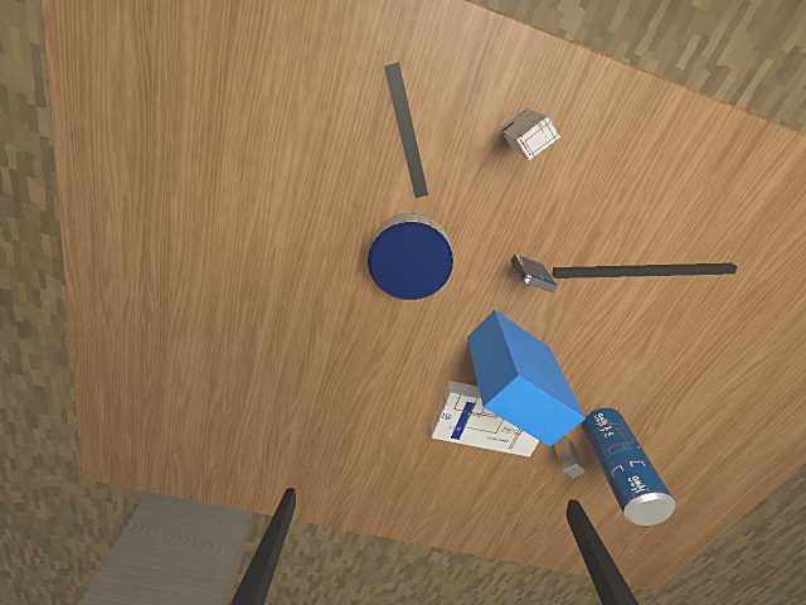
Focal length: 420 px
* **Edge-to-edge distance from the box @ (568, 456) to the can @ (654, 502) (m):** 0.02
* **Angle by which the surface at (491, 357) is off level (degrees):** 90
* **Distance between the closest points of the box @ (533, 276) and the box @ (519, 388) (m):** 0.06
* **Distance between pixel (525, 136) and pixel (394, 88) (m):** 0.12
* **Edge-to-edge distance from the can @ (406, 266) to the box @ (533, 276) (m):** 0.07
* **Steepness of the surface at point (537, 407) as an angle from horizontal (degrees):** 0
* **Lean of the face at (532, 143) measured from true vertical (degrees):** 90
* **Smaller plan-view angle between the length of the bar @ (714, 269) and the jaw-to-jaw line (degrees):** 3
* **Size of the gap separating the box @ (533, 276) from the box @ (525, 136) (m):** 0.11
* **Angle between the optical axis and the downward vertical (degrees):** 30
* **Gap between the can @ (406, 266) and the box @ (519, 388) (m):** 0.08
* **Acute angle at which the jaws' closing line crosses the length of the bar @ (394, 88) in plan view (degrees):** 74
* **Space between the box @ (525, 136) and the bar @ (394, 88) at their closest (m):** 0.08
